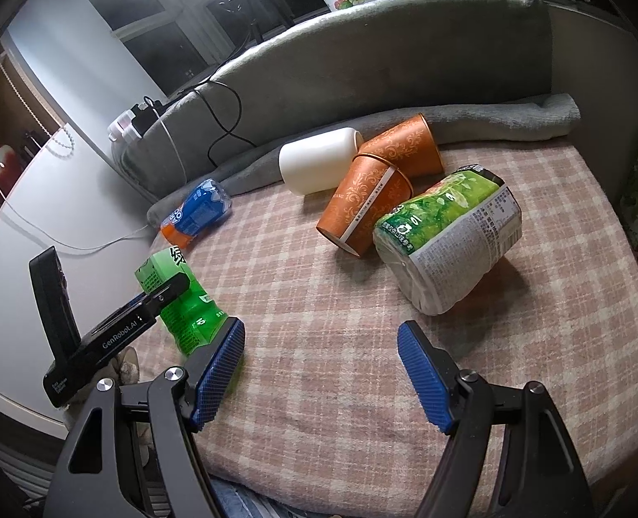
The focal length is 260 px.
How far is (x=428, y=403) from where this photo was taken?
74mm

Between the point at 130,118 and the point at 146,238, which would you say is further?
the point at 146,238

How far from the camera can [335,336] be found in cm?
22.3

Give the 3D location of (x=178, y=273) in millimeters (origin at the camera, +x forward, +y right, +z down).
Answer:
(221, -135, 14)

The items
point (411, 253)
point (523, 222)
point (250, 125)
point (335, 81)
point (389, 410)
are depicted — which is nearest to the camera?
point (411, 253)

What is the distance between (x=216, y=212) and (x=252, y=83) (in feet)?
0.69

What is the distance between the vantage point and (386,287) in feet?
0.75

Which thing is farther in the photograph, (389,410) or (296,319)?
(296,319)

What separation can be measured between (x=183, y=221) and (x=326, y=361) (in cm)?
31.9

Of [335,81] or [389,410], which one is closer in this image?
[389,410]

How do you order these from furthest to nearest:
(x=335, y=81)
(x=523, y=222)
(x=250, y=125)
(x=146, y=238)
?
(x=146, y=238) > (x=250, y=125) > (x=335, y=81) > (x=523, y=222)

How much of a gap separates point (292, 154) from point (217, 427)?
1.061 feet

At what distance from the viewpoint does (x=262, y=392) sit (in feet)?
0.73

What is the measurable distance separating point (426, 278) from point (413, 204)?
0.167 ft

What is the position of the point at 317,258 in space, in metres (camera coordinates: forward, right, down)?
(0.282, -0.001, 0.000)

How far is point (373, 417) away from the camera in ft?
0.56

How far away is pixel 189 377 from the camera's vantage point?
72 mm

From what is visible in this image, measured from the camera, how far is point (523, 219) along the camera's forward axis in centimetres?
19.1

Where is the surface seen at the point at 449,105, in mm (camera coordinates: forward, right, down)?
(247, 161, -189)

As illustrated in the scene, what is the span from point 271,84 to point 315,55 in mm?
76

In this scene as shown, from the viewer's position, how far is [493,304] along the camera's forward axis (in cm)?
17.1

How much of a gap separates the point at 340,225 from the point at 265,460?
9.02 inches

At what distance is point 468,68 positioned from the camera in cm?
21.7
